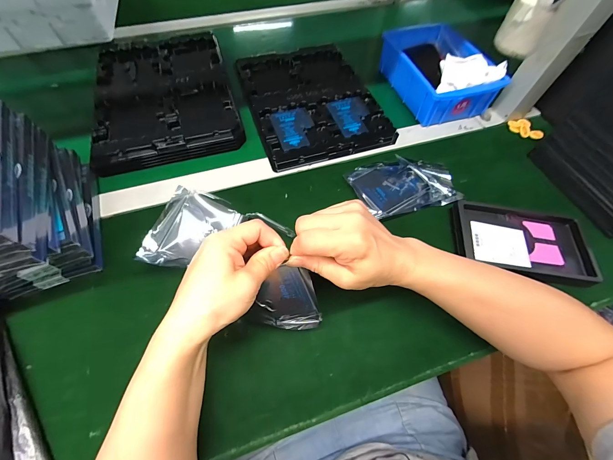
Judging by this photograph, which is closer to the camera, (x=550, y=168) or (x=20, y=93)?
(x=550, y=168)

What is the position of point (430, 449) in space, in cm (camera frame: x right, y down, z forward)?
(18.0, 32.0, 40.6)

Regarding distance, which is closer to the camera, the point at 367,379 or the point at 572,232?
the point at 367,379

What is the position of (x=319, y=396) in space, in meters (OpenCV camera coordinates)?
(0.013, 0.166, 0.278)

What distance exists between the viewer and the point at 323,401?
27.5 cm

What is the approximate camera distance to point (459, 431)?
0.47 meters

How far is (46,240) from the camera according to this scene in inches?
10.28

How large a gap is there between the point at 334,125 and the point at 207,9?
60.6cm

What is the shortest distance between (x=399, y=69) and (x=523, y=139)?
24.4 centimetres

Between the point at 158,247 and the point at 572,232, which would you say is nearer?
the point at 158,247

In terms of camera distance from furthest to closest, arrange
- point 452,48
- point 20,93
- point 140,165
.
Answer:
point 20,93 > point 452,48 > point 140,165

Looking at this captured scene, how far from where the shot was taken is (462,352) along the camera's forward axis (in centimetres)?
29.9

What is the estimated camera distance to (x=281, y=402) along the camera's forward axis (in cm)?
27.4

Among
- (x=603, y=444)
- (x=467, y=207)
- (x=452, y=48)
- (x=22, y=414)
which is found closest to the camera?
(x=603, y=444)

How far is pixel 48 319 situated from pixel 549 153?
2.311 feet

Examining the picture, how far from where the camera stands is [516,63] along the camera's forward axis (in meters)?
0.45

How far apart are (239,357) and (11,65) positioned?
789 millimetres

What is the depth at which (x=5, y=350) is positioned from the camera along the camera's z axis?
11.25 inches

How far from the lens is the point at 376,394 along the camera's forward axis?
279 mm

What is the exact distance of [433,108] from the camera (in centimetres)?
44.5

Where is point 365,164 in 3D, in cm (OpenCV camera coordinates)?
(8.9, -9.9, 41.9)

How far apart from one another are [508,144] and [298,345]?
47.3 cm

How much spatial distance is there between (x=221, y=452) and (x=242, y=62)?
0.59m
